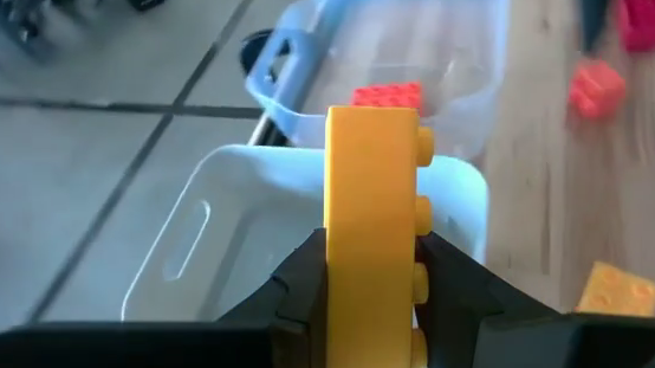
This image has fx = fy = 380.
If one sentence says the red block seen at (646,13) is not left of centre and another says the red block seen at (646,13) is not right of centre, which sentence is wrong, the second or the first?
the second

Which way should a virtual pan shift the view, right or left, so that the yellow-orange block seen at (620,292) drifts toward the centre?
right

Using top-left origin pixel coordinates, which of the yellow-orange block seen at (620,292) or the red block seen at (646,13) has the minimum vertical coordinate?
the red block

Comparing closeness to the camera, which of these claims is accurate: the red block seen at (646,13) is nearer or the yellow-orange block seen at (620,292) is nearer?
the yellow-orange block is nearer

